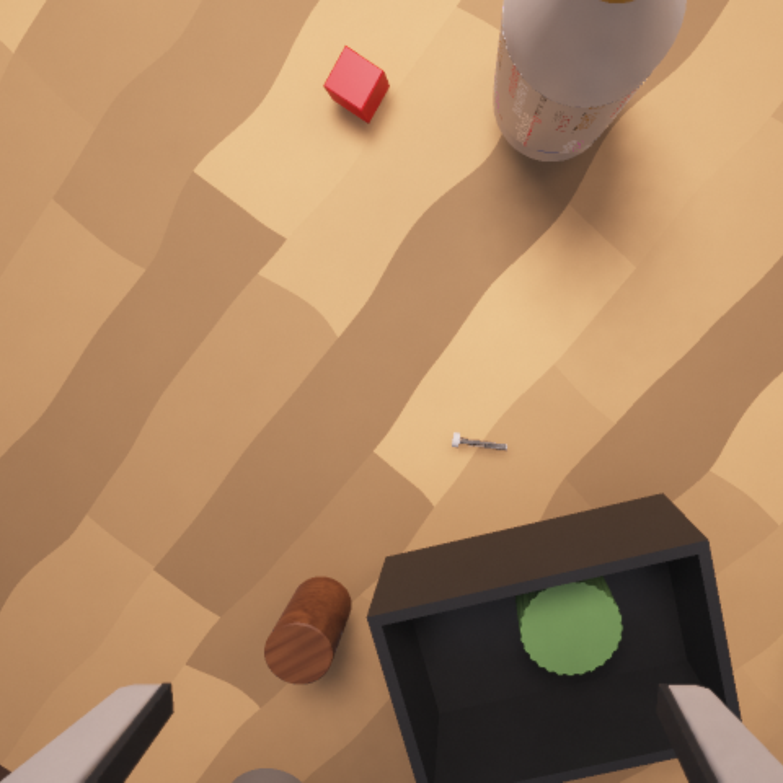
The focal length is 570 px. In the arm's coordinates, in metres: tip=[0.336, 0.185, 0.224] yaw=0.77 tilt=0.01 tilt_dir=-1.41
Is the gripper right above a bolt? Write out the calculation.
Bolt: pixel (477, 442)
Where the gripper would land: (451, 431)
Error right in the image ≈ 0.014 m
Error up in the image ≈ -0.005 m
Image right, in the arm's axes = (cos(yaw), sin(yaw)) = (cos(0.77), sin(0.77)) = (0.718, 0.696)
Image up, in the arm's axes = (-sin(yaw), cos(yaw)) = (-0.696, 0.718)
Move = error right × image right + error up × image up = 0.014 × (0.718, 0.696) + (-0.005) × (-0.696, 0.718) = (0.014, 0.006) m
New position = tip + move = (0.336, 0.185) + (0.014, 0.006) = (0.350, 0.191) m
Distance to move = √(0.014² + 0.006²) = 0.015 m
Lined up (within 0.02 m)? 0.015 < 0.02, so yes
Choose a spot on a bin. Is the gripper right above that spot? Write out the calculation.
Bin: pixel (485, 667)
Where the gripper would land: (451, 431)
Error right in the image ≈ 0.018 m
Error up in the image ≈ -0.133 m
Image right, in the arm's axes = (cos(yaw), sin(yaw)) = (cos(0.77), sin(0.77)) = (0.718, 0.696)
Image up, in the arm's axes = (-sin(yaw), cos(yaw)) = (-0.696, 0.718)
Move = error right × image right + error up × image up = 0.018 × (0.718, 0.696) + (-0.133) × (-0.696, 0.718) = (0.105, -0.083) m
New position = tip + move = (0.336, 0.185) + (0.105, -0.083) = (0.441, 0.102) m
Distance to move = √(0.105² + (-0.083)²) = 0.134 m
Lined up (within 0.02 m)? 0.134 ≥ 0.02, so no
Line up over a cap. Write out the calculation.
Cap: pixel (570, 625)
Where the gripper would land: (451, 431)
Error right in the image ≈ 0.059 m
Error up in the image ≈ -0.089 m
Image right, in the arm's axes = (cos(yaw), sin(yaw)) = (cos(0.77), sin(0.77)) = (0.718, 0.696)
Image up, in the arm's axes = (-sin(yaw), cos(yaw)) = (-0.696, 0.718)
Move = error right × image right + error up × image up = 0.059 × (0.718, 0.696) + (-0.089) × (-0.696, 0.718) = (0.104, -0.023) m
New position = tip + move = (0.336, 0.185) + (0.104, -0.023) = (0.440, 0.162) m
Distance to move = √(0.104² + (-0.023)²) = 0.107 m
Lined up before moving (within 0.02 m)? 0.107 ≥ 0.02, so no
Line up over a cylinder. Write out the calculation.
Cylinder: pixel (309, 632)
Where the gripper would land: (451, 431)
Error right in the image ≈ -0.065 m
Error up in the image ≈ -0.084 m
Image right, in the arm's axes = (cos(yaw), sin(yaw)) = (cos(0.77), sin(0.77)) = (0.718, 0.696)
Image up, in the arm's axes = (-sin(yaw), cos(yaw)) = (-0.696, 0.718)
Move = error right × image right + error up × image up = -0.065 × (0.718, 0.696) + (-0.084) × (-0.696, 0.718) = (0.012, -0.106) m
New position = tip + move = (0.336, 0.185) + (0.012, -0.106) = (0.348, 0.079) m
Distance to move = √(0.012² + (-0.106)²) = 0.107 m
Lined up before moving (within 0.02 m)? 0.107 ≥ 0.02, so no
